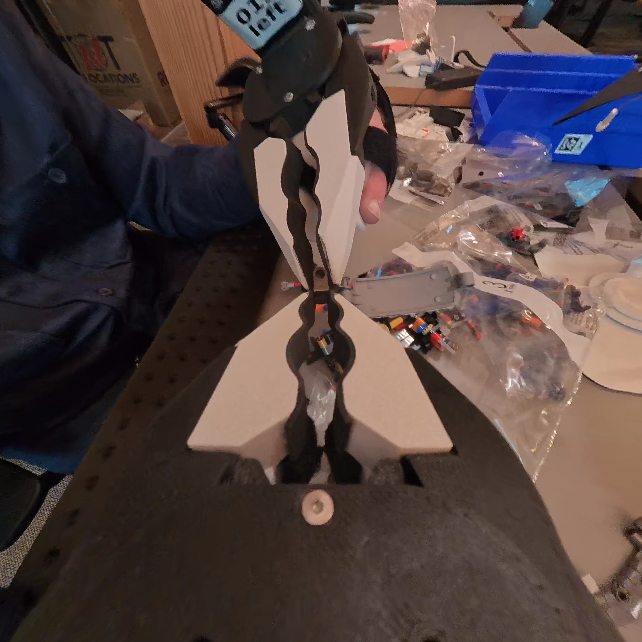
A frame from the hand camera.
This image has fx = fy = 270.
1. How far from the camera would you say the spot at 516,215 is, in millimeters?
322 mm
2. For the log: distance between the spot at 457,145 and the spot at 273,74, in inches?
15.1 in
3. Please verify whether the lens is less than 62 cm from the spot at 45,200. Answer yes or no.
Yes
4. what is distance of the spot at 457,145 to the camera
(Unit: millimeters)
431 mm
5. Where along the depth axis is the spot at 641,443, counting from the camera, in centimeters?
22.8 cm
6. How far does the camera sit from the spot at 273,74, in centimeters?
16.8 cm
